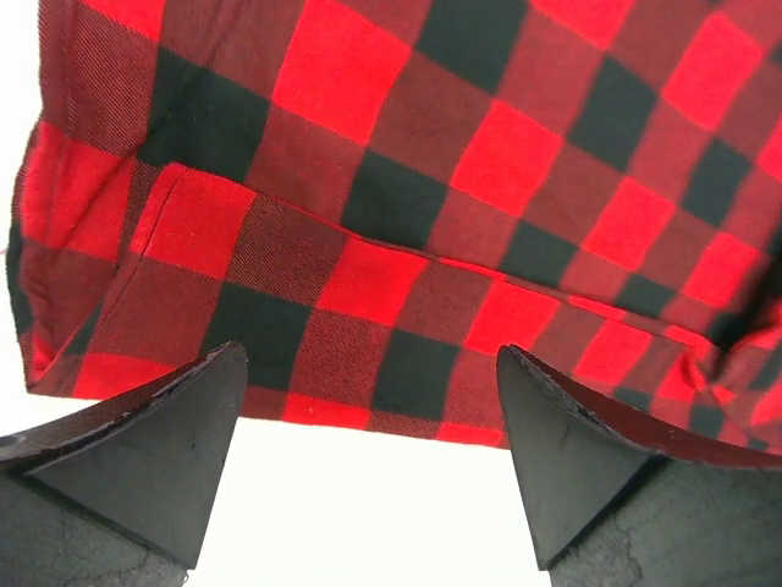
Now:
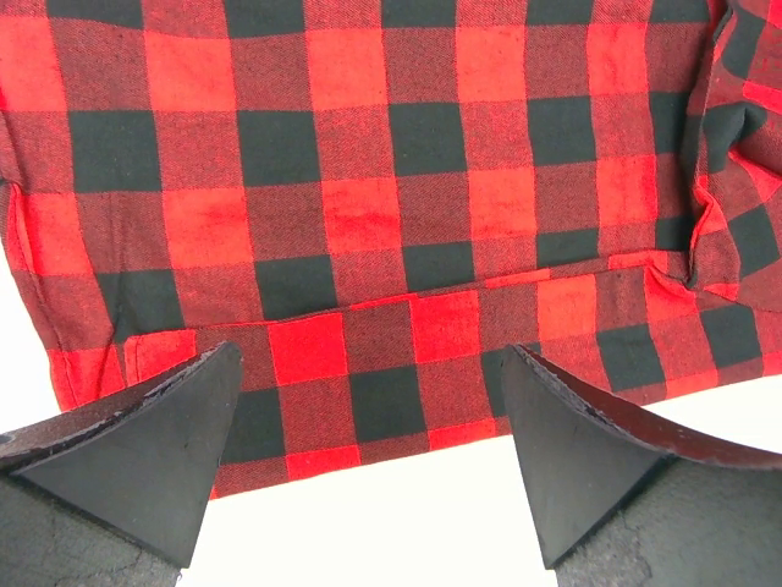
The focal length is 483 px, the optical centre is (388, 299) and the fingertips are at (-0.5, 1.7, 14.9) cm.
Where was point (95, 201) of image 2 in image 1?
out of view
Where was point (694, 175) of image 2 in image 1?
[781, 290]
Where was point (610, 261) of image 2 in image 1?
[668, 328]
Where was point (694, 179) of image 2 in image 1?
[780, 293]
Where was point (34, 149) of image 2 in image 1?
out of view
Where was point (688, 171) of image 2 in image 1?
[779, 284]
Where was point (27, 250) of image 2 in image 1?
out of view
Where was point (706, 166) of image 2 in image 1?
out of view
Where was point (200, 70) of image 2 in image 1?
out of view
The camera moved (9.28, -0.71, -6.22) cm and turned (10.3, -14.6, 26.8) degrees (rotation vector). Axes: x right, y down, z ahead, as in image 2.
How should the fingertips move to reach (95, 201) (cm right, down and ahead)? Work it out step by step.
Same point in image 1: out of view, so can't triangulate
Estimated depth ~ 23.4 cm
Right of the camera ~ -14.4 cm
Down from the camera ~ -4.8 cm
From the fingertips = (right, down, depth) - fingertips = (-14.4, -4.8, 23.4) - (-0.5, 1.7, 14.9) = (-13.9, -6.5, 8.5) cm
If I closed now, would that point be between the fingertips? no
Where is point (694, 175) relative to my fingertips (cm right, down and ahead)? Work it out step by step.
Same point in image 1: (781, 290)
Lens distortion: small
Corrected for the turn = (781, 290) rotated by (-10.3, 14.6, -26.8) degrees = (982, 127)
Shift in x = 982 - 694 = 288 px
Pixels from centre = 982 - 388 = 594 px
Depth = (focal length * move right - pixels from centre * move ahead) / shift = (483 * 9.28 - 594 * (-6.22)) / 288 = (4482.24 - (-3694.68)) / 288 = 8176.92 / 288 = 28.4 cm
Right of the camera ~ 18.3 cm
Down from the camera ~ -7.4 cm
From the fingertips = (right, down, depth) - fingertips = (18.3, -7.4, 28.4) - (-0.5, 1.7, 14.9) = (18.8, -9.1, 13.5) cm
If I closed now, would that point be between the fingertips? no
